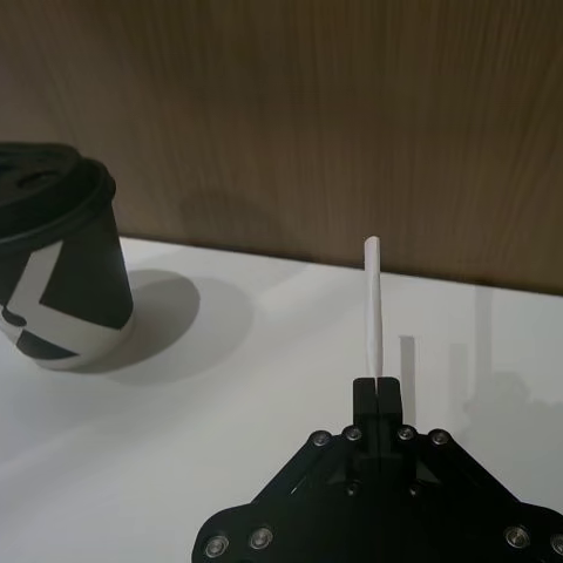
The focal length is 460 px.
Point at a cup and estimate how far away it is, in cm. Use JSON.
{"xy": [47, 276], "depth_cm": 21.5}
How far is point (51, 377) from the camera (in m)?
0.257
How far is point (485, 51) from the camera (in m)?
0.228
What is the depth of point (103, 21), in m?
0.264
